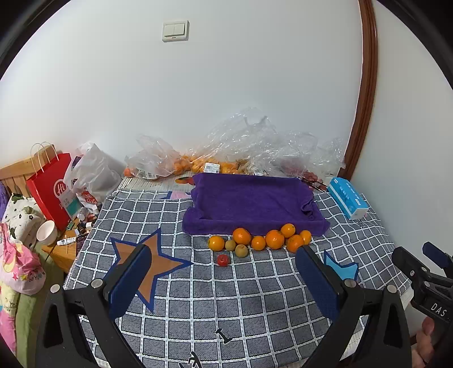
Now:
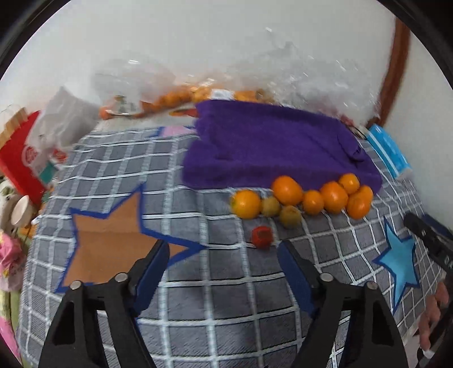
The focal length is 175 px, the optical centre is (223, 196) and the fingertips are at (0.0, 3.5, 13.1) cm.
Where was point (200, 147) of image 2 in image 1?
[192, 210]
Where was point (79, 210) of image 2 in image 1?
[118, 239]
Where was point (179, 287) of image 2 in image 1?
[177, 281]
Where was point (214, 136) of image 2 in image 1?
[201, 203]
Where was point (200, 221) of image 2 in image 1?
[191, 251]
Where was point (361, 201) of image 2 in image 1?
[294, 241]
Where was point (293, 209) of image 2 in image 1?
[242, 246]
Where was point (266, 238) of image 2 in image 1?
[225, 261]
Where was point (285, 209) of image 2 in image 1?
[237, 246]
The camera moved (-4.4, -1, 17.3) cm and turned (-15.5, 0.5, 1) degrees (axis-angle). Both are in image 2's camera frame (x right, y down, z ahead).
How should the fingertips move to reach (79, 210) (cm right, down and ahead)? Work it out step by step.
In image 1: (118, 239)
Lens distortion: too large to triangulate
Depth ≈ 18.2 cm
Right of the camera ≈ -20.2 cm
Down from the camera ≈ 1.9 cm
Offset = (right, down, depth) - fingertips = (-20.2, 1.9, 18.2) - (0.0, 3.5, 13.1) = (-20.2, -1.6, 5.1) cm
Would the fingertips close on that exact spot? no
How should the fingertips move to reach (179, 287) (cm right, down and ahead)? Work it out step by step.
In image 1: (177, 281)
Lens distortion: too large to triangulate
Depth ≈ 14.5 cm
Right of the camera ≈ -4.2 cm
Down from the camera ≈ 8.6 cm
Offset = (right, down, depth) - fingertips = (-4.2, 8.6, 14.5) - (0.0, 3.5, 13.1) = (-4.2, 5.1, 1.4) cm
Would the fingertips close on that exact spot? no
